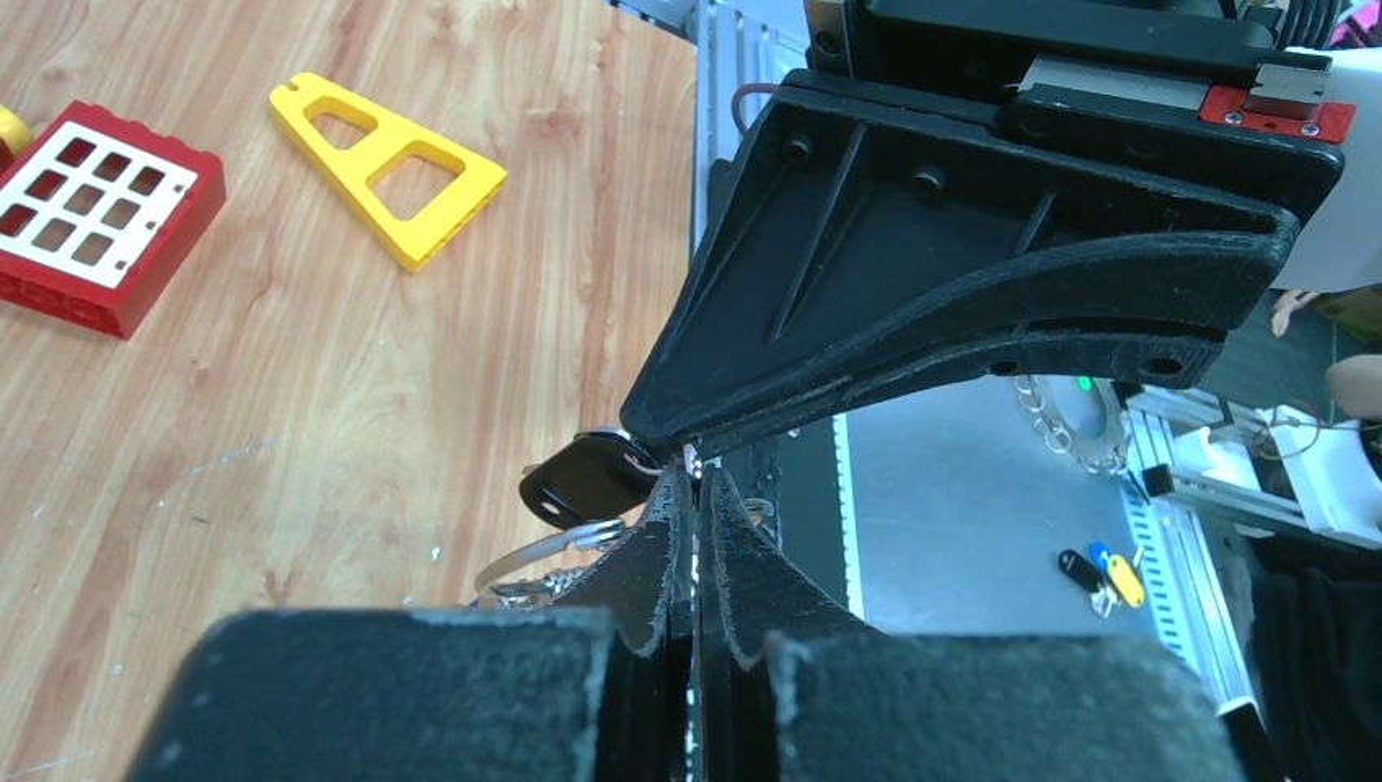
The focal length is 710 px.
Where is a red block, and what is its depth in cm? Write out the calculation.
Position in the image: (113, 194)
Edges: (58, 316), (139, 124)
Size in pixels = √((139 - 58)² + (316 - 124)²) = 208 px
True size ≈ 10.1 cm
Depth = focal length × true size / size in pixels = 710 × 10.1 / 208 = 34.5 cm
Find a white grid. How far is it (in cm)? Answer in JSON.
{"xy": [155, 204], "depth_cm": 32.9}
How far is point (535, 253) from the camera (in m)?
0.460
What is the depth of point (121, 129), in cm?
33.6
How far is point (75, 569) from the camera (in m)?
0.289
